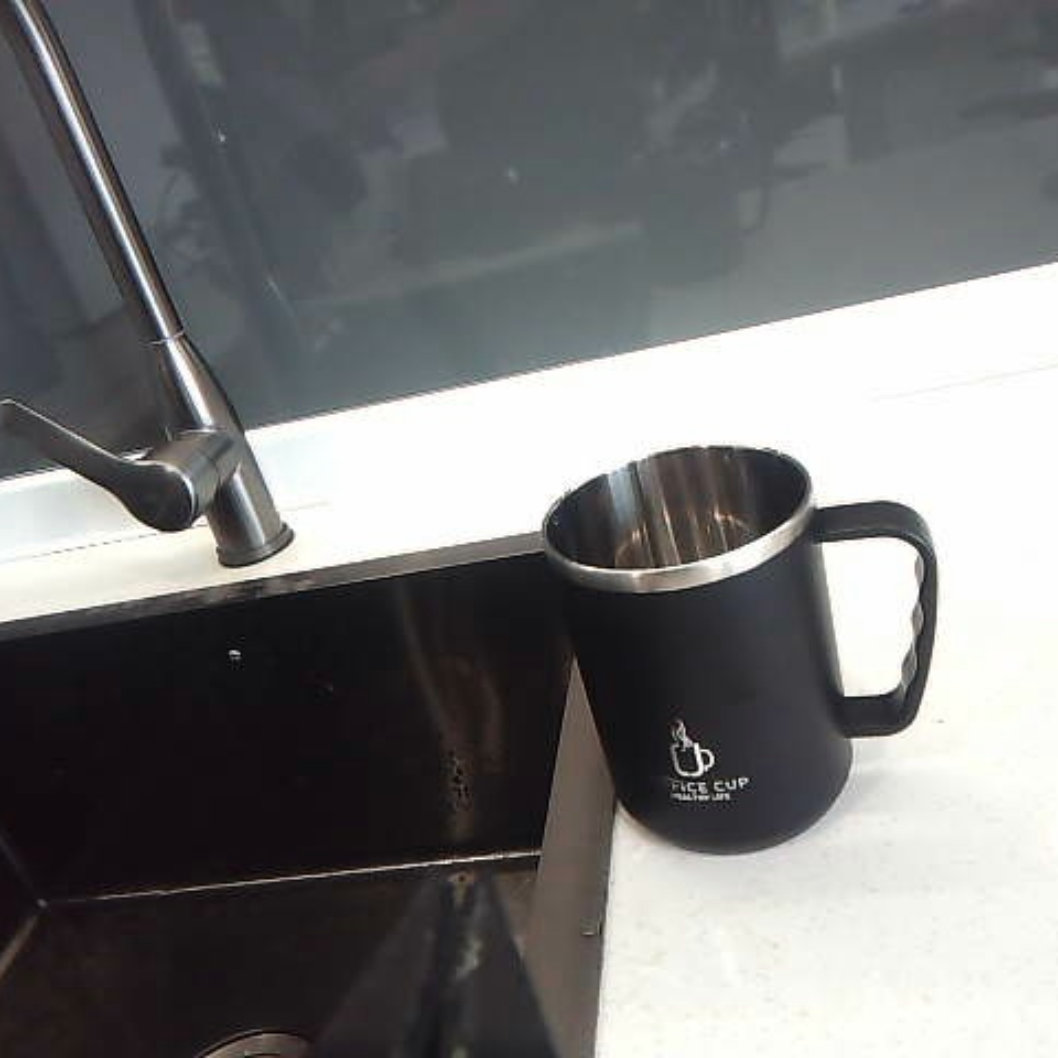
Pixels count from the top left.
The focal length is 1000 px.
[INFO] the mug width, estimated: 4.2 in
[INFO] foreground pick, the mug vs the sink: the mug
